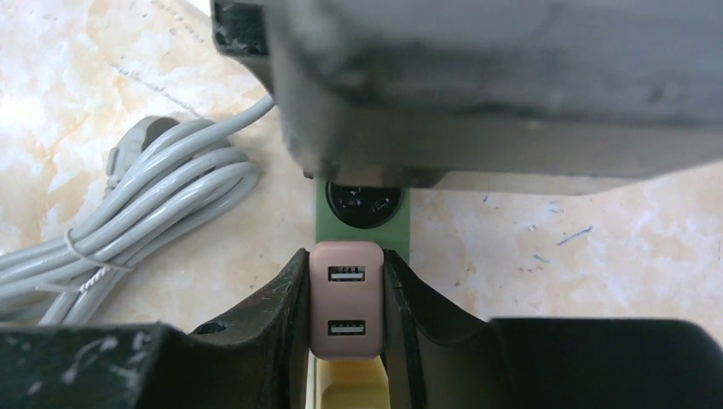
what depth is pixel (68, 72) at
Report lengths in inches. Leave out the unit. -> 7.5
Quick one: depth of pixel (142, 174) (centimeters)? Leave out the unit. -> 15.8
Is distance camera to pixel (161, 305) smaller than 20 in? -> Yes.
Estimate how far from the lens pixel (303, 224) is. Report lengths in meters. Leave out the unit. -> 0.207
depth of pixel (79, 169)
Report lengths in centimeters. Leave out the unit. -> 19.4
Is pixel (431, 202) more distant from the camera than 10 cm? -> Yes.
